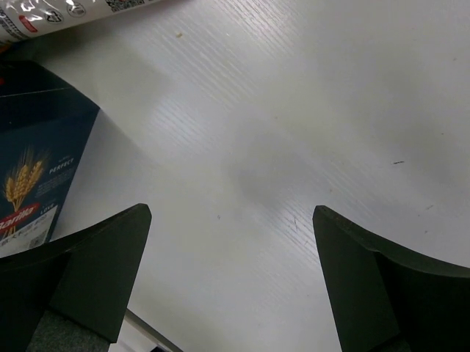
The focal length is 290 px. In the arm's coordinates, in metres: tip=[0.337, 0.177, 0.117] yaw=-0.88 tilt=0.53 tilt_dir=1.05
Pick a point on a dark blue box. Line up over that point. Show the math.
Dark blue box: pixel (48, 117)
Going straight down, the gripper lands at: (260, 153)
Gap right in the image ~ -0.150 m
Gap up in the image ~ 0.034 m
Image right, in the arm's axes = (cos(yaw), sin(yaw)) = (cos(-0.88), sin(-0.88)) = (0.637, -0.771)
Image up, in the arm's axes = (-sin(yaw), cos(yaw)) = (0.771, 0.637)
Move = gap right * image right + gap up * image up = -0.150 * (0.637, -0.771) + 0.034 * (0.771, 0.637) = (-0.069, 0.137) m
New position = tip + move = (0.337, 0.177) + (-0.069, 0.137) = (0.268, 0.314) m
Distance to move = sqrt((-0.069)**2 + 0.137**2) = 0.153 m
Lined up to begin with (within 0.02 m)? 0.153 >= 0.02, so no
